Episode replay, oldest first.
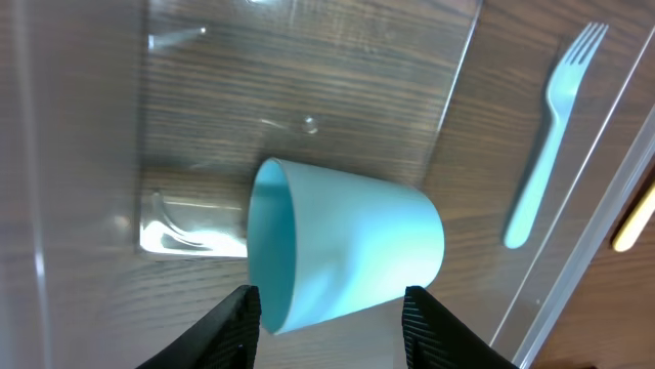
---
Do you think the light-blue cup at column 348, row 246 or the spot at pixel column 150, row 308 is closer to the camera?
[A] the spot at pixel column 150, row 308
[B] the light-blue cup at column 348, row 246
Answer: [B]
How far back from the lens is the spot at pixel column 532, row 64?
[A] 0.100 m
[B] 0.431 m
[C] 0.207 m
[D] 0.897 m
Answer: [C]
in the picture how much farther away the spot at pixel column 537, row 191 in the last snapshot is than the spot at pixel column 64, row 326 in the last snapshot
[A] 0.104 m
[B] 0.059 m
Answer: [B]
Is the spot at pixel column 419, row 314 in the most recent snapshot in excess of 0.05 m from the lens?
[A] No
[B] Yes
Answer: [B]
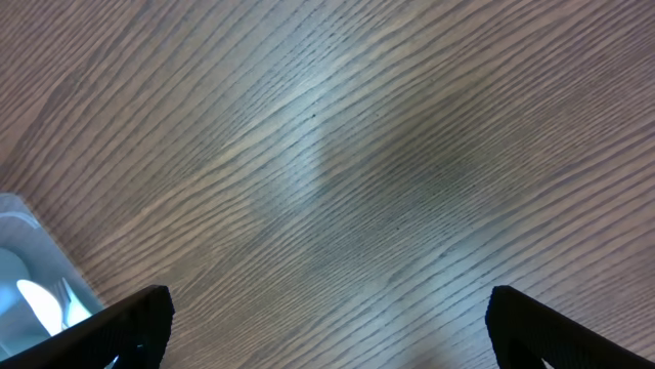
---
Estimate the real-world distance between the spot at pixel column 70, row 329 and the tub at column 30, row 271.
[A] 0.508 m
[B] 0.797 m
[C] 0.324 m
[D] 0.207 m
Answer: [C]
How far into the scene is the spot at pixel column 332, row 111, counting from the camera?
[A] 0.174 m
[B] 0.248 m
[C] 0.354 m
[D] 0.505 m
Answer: [B]
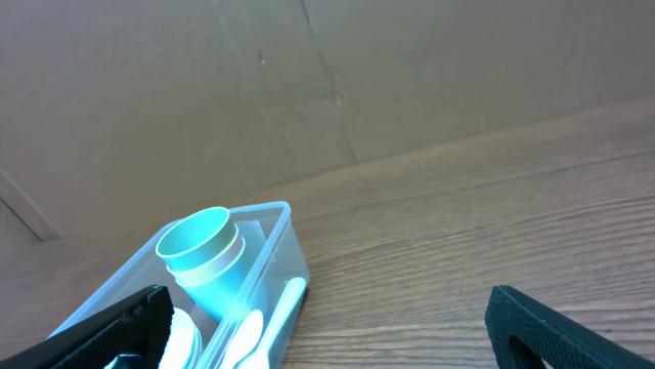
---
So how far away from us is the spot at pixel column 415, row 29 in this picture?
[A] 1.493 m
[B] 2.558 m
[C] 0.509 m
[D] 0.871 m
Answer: [C]
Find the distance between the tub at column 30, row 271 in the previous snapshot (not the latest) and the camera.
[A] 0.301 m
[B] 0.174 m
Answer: [A]
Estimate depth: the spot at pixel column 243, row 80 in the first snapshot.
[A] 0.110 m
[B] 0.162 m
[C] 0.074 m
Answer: [B]
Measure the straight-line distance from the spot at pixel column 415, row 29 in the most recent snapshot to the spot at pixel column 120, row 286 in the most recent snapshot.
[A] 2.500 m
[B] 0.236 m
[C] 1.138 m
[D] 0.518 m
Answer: [D]
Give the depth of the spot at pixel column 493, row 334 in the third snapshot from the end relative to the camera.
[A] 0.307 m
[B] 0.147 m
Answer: [A]
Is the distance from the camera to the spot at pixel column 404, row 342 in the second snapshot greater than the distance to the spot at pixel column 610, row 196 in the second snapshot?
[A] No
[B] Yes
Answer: [B]
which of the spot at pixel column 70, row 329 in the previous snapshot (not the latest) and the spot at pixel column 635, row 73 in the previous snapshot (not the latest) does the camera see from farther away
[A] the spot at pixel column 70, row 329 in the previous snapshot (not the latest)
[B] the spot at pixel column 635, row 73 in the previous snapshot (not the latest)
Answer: [B]
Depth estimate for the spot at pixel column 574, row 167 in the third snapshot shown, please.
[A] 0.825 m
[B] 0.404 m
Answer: [B]
